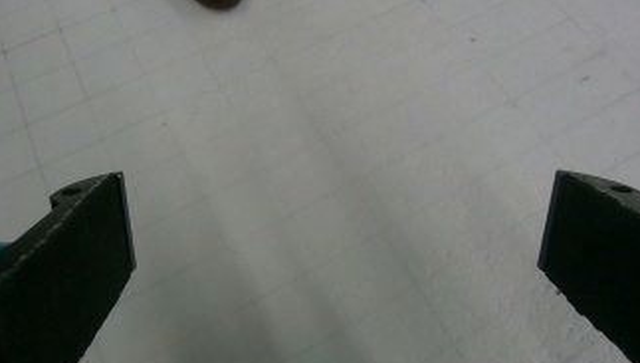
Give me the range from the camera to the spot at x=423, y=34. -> 7.0 in
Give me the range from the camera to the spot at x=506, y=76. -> 6.8 in
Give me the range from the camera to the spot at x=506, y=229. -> 5.8 in
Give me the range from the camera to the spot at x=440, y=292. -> 5.5 in
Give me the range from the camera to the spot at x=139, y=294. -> 5.2 in
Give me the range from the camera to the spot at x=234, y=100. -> 6.4 in
